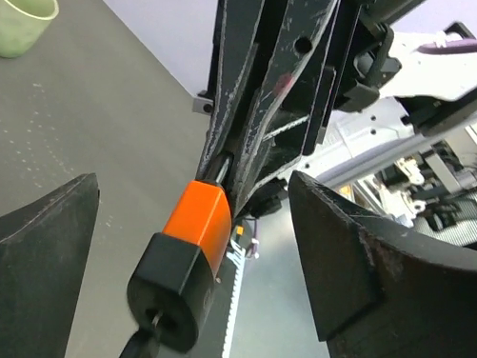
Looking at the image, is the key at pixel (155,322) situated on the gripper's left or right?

left

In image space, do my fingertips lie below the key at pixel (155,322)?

no

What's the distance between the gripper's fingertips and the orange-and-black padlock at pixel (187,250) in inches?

1.8

